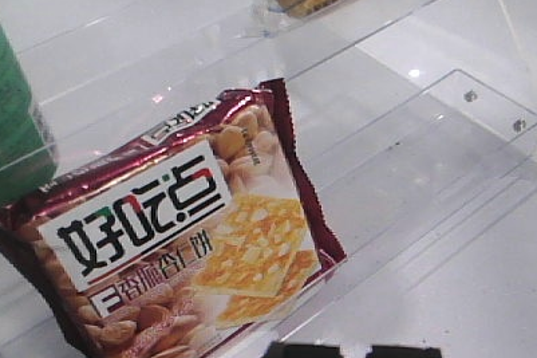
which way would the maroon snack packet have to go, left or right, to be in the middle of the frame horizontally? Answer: right
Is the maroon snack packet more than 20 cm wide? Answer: no
